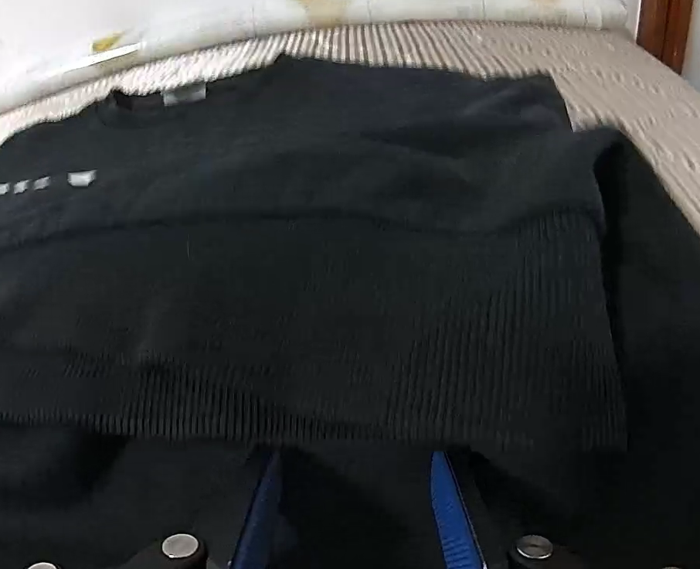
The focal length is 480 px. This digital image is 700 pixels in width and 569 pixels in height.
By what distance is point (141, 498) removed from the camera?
116 millimetres

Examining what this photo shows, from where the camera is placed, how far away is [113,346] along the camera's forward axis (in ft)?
0.422

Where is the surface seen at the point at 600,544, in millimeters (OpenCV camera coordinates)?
(63, 64, 96)

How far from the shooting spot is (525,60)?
37.6 centimetres

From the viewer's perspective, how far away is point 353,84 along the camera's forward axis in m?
0.312

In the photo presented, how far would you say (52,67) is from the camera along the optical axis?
45.6 centimetres

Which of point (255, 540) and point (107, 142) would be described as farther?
point (107, 142)

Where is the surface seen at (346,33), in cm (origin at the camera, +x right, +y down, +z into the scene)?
(-0.5, -25.7, 44.4)

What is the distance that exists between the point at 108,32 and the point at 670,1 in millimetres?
659

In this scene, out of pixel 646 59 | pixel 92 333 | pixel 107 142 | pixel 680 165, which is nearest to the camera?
pixel 92 333

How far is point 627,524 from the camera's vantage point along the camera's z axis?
0.321ft

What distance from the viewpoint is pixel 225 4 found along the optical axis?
0.461 metres

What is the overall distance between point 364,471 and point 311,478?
0.014 m

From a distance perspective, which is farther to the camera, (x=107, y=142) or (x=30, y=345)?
(x=107, y=142)

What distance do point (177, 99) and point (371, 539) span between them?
0.343 meters

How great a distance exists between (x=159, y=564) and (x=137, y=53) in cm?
53.3

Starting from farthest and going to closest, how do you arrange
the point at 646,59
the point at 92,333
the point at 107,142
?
the point at 646,59
the point at 107,142
the point at 92,333

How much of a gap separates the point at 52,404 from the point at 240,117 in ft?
0.754

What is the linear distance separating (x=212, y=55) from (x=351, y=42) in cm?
14.8

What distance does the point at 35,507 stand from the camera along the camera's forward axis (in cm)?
11.0

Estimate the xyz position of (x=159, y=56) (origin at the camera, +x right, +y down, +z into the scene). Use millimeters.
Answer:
(-207, -255, 456)

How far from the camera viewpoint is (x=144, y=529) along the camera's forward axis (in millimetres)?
108

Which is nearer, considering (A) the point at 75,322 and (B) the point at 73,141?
(A) the point at 75,322
